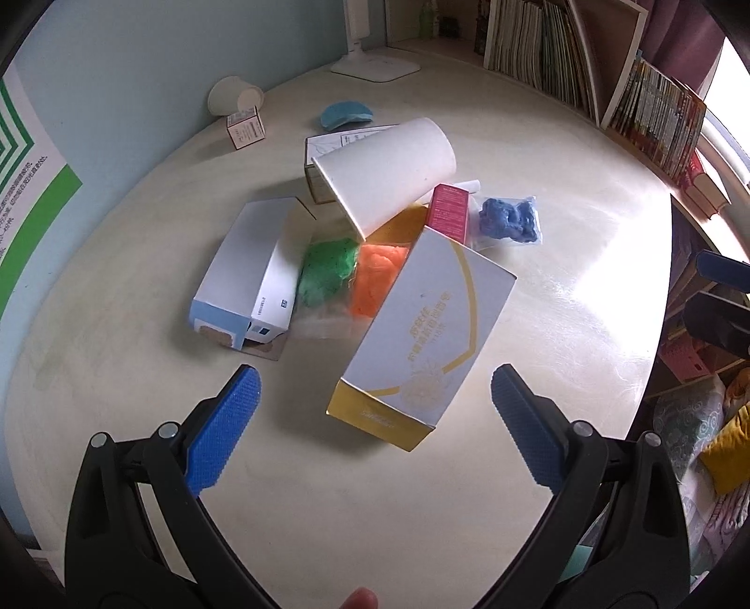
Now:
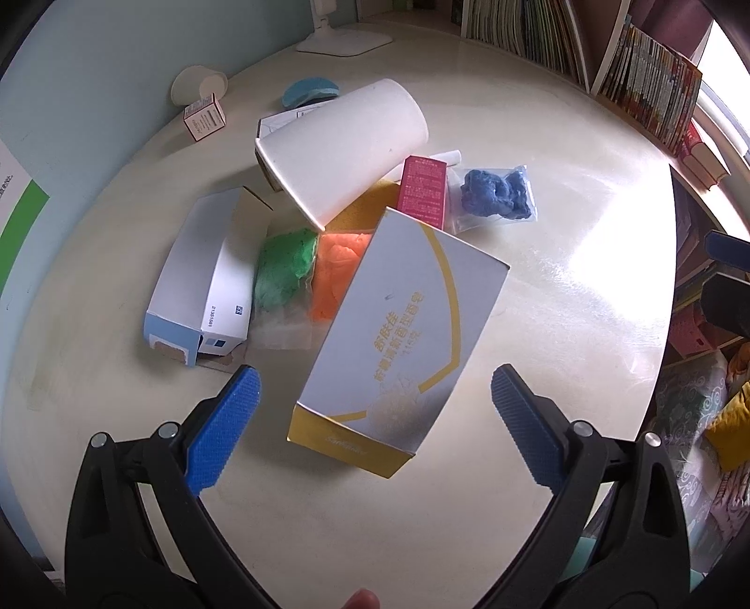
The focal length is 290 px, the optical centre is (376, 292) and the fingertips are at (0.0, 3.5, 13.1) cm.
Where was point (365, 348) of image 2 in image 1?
[402, 335]
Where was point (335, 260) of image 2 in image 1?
[373, 266]
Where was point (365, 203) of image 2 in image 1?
[398, 221]
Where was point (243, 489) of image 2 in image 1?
[272, 464]
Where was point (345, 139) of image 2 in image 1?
[390, 167]
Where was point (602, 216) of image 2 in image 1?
[603, 243]
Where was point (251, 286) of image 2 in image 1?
[295, 284]
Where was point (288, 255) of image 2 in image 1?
[332, 259]
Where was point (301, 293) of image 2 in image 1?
[343, 292]
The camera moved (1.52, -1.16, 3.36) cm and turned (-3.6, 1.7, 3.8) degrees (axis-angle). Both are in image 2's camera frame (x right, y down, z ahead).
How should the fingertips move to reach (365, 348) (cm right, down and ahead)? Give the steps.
In image 1: (402, 335)
Lens distortion: small
Corrected for the turn = (402, 335) rotated by (3.6, -1.7, -3.8) degrees = (395, 315)
Disparity in y = 315 - 348 = -33 px
Pixels from centre = 315 - 292 = 23 px
Depth = (focal length * move down - pixels from centre * move ahead) / disparity = (290 * (-1.16) - 23 * 3.36) / (-33) = (-336.4 - 77.28) / (-33) = -413.68 / (-33) = 12.5 cm
Right of the camera = (x - centre x) * depth / focal length = (365 - 376) * 12.5 / 290 = -0.5 cm
Down from the camera = (y - centre y) * depth / focal length = (348 - 292) * 12.5 / 290 = 2.4 cm
From the fingertips = (right, down, depth) - fingertips = (-0.5, 2.4, 12.5) - (0.0, 3.5, 13.1) = (-0.5, -1.1, -0.6) cm
If I closed now, would that point be between the fingertips? maybe
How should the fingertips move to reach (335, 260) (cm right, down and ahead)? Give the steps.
In image 1: (373, 266)
Lens distortion: small
Corrected for the turn = (373, 266) rotated by (3.6, -1.7, -3.8) degrees = (362, 248)
Disparity in x = 362 - 335 = 27 px
Pixels from centre = 362 - 376 = -14 px
Depth = (focal length * move right - pixels from centre * move ahead) / disparity = (290 * 1.52 - (-14) * 3.36) / 27 = (440.8 - (-47.04)) / 27 = 487.84 / 27 = 18.1 cm
Right of the camera = (x - centre x) * depth / focal length = (335 - 376) * 18.1 / 290 = -2.6 cm
Down from the camera = (y - centre y) * depth / focal length = (260 - 292) * 18.1 / 290 = -2.0 cm
From the fingertips = (right, down, depth) - fingertips = (-2.6, -2.0, 18.1) - (0.0, 3.5, 13.1) = (-2.6, -5.5, 5.0) cm
If I closed now, would that point be between the fingertips? no
